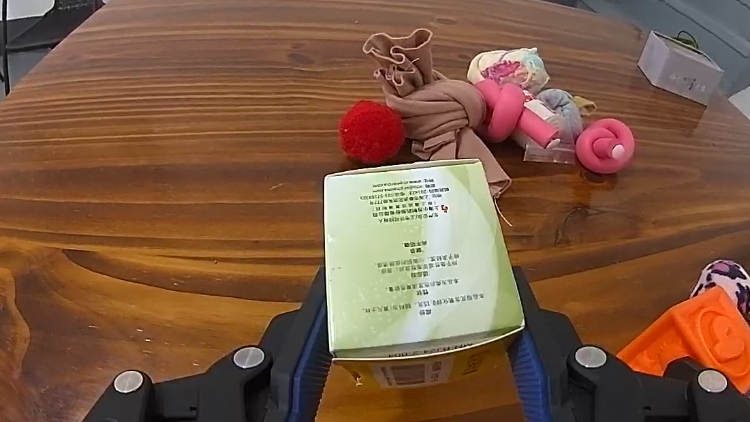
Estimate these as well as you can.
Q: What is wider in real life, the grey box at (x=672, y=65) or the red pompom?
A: the grey box
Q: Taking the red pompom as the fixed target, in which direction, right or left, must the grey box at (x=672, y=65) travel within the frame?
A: left
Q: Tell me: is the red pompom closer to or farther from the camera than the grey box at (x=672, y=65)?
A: closer
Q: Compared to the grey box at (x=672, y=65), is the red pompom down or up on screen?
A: down
